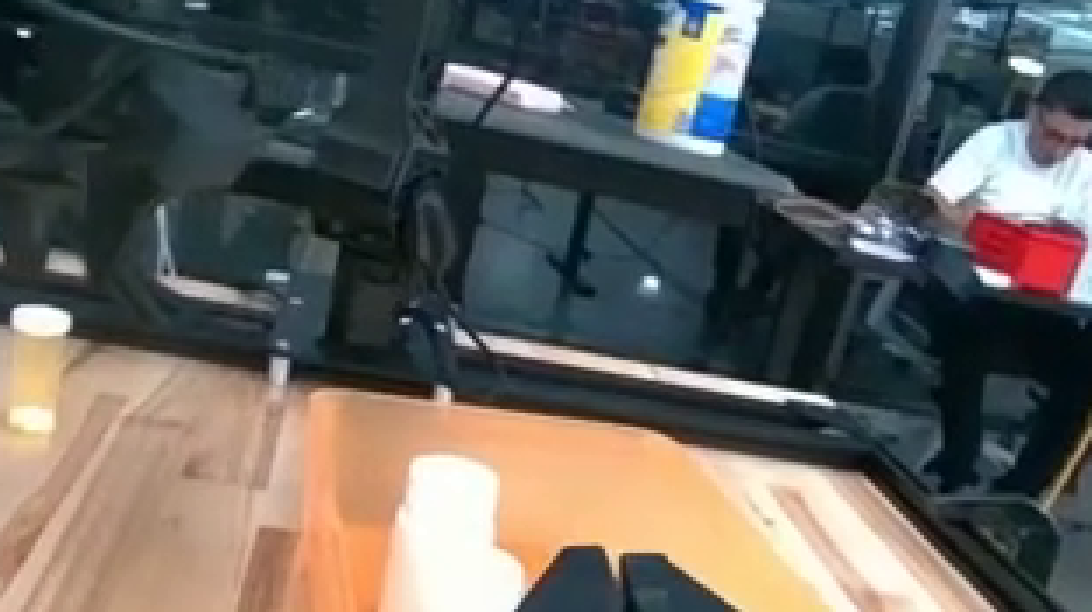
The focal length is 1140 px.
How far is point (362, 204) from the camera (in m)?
0.69
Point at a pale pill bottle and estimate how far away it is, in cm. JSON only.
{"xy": [36, 323], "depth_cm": 55.8}
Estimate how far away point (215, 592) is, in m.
0.47
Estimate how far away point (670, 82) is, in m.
1.31
